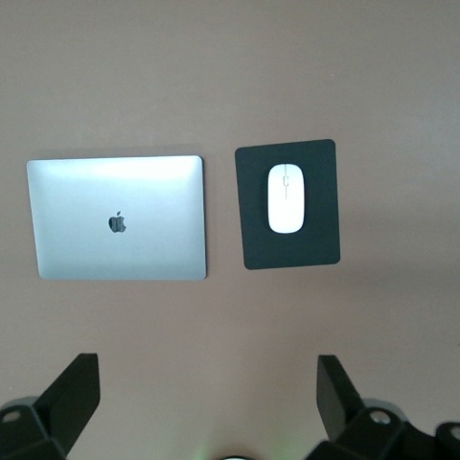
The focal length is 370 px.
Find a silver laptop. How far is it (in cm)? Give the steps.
Location: (114, 218)
Edge pixels: (32, 222), (204, 217)
Size in pixels = √((204 − 32)² + (222 − 217)²) = 172 px
Physical size ≈ 30.7 cm
Distance from the camera = focal length × physical size / size in pixels = 370 × 30.7 / 172 = 66.0 cm
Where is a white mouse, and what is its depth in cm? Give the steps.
Location: (287, 182)
Edge pixels: (286, 164), (286, 233)
Size in pixels = 233 − 164 = 69 px
Physical size ≈ 11.2 cm
Distance from the camera = focal length × physical size / size in pixels = 370 × 11.2 / 69 = 60.1 cm
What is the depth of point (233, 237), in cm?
64.2
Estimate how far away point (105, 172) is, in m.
0.63
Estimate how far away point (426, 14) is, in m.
0.56
